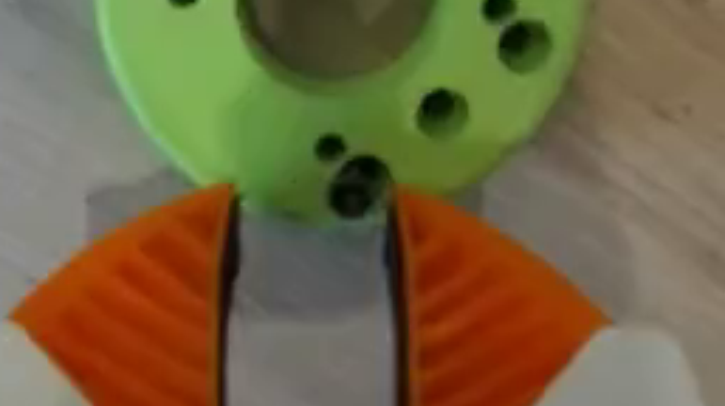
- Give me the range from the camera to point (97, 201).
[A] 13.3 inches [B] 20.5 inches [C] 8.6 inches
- C
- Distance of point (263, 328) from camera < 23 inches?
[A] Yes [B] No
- A
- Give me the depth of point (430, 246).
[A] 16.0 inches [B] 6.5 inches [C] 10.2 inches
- B
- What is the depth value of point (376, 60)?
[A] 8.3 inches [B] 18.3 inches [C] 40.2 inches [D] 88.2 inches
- A
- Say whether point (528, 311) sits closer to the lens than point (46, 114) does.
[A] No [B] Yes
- B
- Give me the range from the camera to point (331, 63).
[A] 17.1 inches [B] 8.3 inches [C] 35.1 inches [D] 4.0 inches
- B
